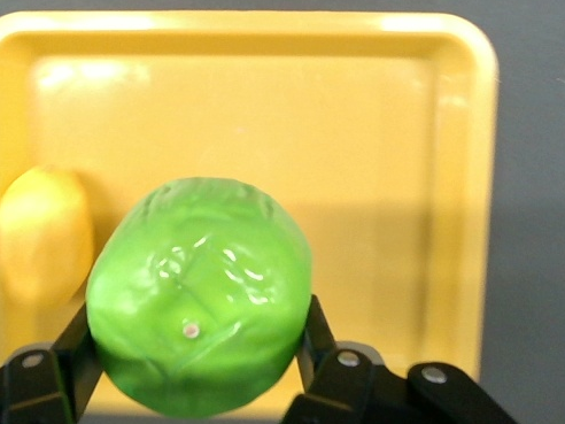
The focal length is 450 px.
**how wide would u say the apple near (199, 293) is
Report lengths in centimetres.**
Approximately 6.7 centimetres.

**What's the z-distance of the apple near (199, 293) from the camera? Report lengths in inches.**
Approximately 4.9 inches.

